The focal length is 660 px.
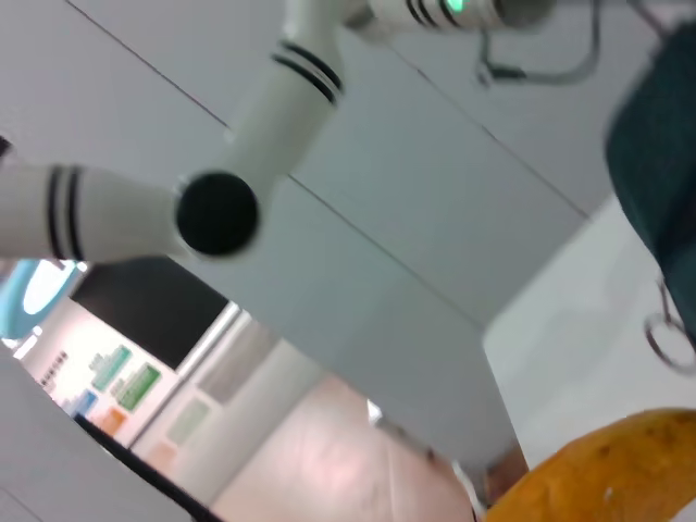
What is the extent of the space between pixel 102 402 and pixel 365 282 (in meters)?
2.354

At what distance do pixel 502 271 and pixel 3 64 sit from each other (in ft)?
3.105

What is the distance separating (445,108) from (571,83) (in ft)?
0.692

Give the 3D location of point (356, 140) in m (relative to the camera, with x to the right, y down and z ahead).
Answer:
(0.002, -0.215, 1.160)

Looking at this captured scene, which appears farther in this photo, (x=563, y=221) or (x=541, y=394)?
(x=563, y=221)

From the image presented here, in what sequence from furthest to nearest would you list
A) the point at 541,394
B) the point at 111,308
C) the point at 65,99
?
the point at 111,308 > the point at 65,99 > the point at 541,394

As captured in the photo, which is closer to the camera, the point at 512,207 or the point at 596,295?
the point at 596,295

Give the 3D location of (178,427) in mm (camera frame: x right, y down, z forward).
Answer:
(-845, 792, 3176)

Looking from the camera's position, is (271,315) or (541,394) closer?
(541,394)

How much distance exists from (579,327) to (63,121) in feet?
3.032

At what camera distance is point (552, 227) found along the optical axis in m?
1.225

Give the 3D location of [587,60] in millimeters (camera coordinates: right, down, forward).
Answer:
(381, -332, 1089)

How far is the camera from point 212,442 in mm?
3192

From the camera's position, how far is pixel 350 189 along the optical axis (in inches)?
47.19

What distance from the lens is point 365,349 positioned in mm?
1343

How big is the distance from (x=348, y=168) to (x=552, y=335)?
0.619m

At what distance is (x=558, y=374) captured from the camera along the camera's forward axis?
601 mm

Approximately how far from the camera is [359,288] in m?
1.290

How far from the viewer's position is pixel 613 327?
57.9cm

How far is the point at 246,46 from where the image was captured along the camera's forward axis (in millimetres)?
1081

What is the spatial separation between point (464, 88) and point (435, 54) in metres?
0.075

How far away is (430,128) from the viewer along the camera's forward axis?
1.150m

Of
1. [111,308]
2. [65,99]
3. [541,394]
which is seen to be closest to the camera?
[541,394]
